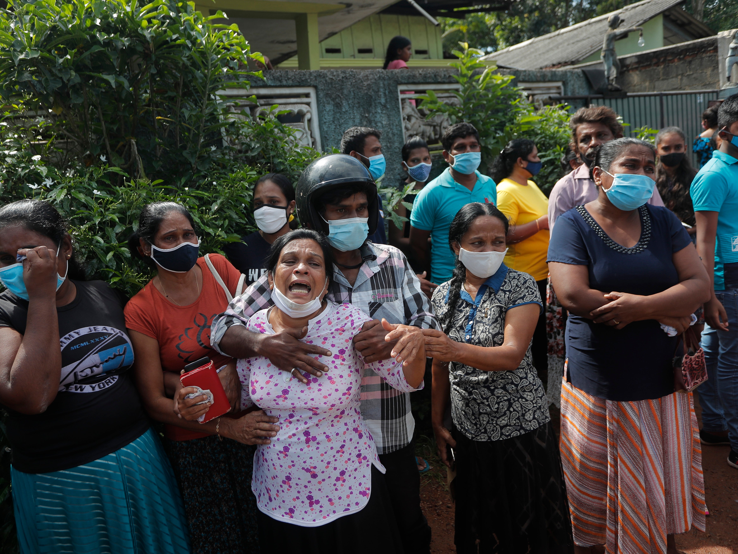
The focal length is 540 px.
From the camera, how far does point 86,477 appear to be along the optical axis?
2.10 m

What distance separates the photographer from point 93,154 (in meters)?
3.66

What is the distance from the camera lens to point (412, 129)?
19.7 ft

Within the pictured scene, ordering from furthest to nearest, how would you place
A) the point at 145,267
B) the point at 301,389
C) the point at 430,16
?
the point at 430,16 > the point at 145,267 > the point at 301,389

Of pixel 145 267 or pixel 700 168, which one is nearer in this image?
pixel 145 267

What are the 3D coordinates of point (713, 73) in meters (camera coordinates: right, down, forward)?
(6.54, -3.87, 10.43)

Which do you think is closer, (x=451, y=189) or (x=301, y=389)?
(x=301, y=389)

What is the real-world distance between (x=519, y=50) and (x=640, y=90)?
349 inches

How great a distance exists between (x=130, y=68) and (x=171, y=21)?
0.42m

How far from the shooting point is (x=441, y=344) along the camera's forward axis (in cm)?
213

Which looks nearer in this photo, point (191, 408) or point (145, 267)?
point (191, 408)

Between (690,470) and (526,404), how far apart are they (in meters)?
0.90

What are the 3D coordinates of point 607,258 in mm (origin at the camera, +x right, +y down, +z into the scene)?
(1108, -88, 2542)

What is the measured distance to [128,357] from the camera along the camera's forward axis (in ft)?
7.41

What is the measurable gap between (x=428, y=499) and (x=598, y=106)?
294cm

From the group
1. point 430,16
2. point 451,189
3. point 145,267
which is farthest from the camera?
point 430,16

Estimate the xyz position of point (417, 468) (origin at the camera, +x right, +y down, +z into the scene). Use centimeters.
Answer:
(22, 86, 241)

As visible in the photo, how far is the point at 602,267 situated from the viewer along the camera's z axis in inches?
99.9

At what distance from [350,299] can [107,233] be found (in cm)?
153

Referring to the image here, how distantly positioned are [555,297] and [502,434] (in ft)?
4.67

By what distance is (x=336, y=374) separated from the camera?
1.97m

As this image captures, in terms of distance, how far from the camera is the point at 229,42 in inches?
151

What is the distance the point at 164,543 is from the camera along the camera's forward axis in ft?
7.46
